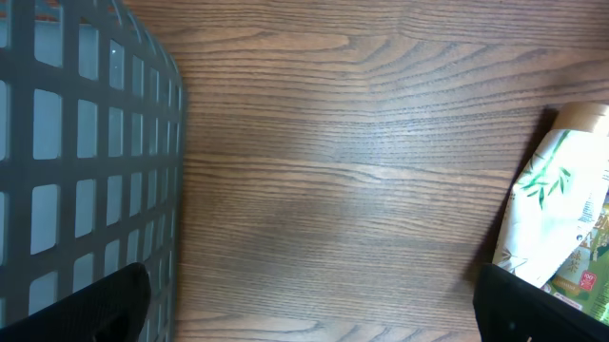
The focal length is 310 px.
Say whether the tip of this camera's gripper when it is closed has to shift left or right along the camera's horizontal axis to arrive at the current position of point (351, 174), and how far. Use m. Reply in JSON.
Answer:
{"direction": "right", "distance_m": 0.045}

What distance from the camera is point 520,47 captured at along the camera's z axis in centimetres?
29.0

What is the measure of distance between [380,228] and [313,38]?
0.644 feet

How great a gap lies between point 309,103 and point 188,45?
0.435 feet

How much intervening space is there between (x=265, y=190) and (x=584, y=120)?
28.4 centimetres

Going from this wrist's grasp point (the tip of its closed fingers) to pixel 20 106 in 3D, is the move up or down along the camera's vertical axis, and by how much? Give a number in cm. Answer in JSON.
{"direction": "up", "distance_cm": 5.7}

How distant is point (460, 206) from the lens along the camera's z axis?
0.987 feet

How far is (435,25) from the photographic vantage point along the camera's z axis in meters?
0.292

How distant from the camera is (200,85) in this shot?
0.305 meters

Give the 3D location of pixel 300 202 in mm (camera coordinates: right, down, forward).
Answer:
(-6, 30, 307)

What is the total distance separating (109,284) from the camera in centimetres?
7.8

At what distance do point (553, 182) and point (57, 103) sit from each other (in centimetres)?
35.1

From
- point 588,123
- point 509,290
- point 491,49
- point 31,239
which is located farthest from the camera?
point 491,49

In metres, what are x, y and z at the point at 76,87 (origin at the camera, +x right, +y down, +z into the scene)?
(-0.104, -0.038, 0.139)

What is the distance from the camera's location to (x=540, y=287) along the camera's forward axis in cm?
27.2

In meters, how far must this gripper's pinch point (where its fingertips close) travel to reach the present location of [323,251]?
0.219

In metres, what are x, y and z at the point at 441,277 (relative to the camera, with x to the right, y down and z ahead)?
(0.134, 0.105, 0.306)

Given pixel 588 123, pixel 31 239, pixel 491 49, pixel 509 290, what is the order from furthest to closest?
pixel 491 49 > pixel 588 123 > pixel 31 239 > pixel 509 290

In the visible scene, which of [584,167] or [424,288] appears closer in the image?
[584,167]

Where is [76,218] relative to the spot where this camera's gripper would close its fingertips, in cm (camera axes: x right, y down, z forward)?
(-10.8, -1.2, 4.9)

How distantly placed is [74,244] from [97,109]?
0.067 meters

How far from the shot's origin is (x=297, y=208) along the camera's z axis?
1.009 feet

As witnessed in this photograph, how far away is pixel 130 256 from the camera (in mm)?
199

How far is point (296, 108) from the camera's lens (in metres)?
0.302

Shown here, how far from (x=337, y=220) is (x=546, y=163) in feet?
0.637
